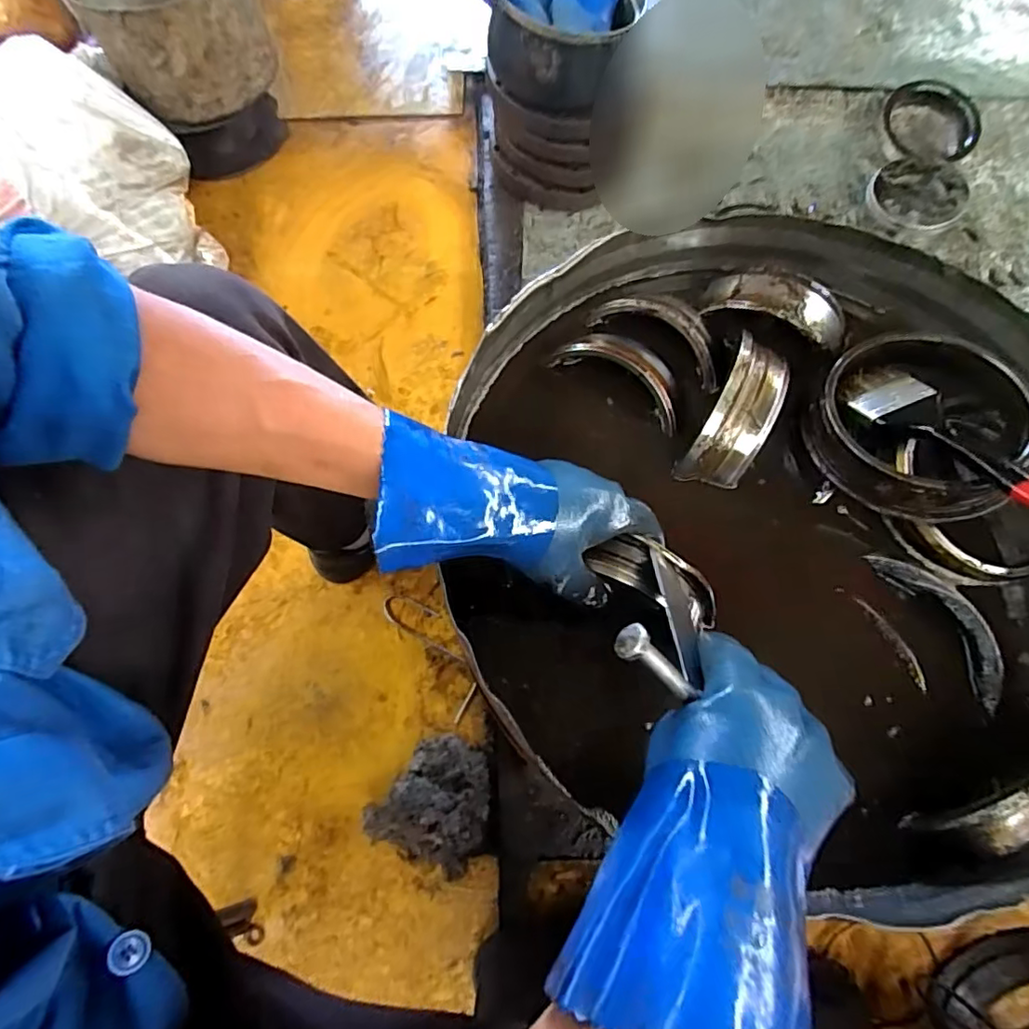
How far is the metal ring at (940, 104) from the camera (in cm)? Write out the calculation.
Edges: (881, 121), (981, 121)
Physical size ≈ 18.6 cm
Apparent size = 981 − 881 = 100 px
Focal length ≈ 580 px
Depth = focal length × physical size ÷ apparent size = 580 × 18.6 ÷ 100 = 107.9 cm
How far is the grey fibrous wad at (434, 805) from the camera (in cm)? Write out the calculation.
Edges: (473, 744), (407, 860)
Physical size ≈ 17.1 cm
Apparent size = √((473 − 407)² + (860 − 744)²) = 133 px
Depth = focal length × physical size ÷ apparent size = 580 × 17.1 ÷ 133 = 74.6 cm
